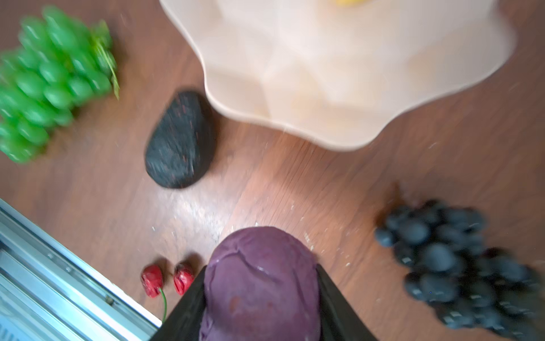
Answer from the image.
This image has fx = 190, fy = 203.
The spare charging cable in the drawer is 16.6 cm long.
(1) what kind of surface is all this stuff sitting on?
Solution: It's a brown wood-look surface with visible grain.
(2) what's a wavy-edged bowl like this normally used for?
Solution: It's normally for holding or serving food such as fruit or snacks.
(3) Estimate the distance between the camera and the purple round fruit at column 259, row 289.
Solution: 2.8 inches
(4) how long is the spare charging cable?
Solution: The spare charging cable is 16.6 cm long.
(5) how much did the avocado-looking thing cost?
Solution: Can't tell, nothing in the photo shows a price.
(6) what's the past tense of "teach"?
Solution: Taught
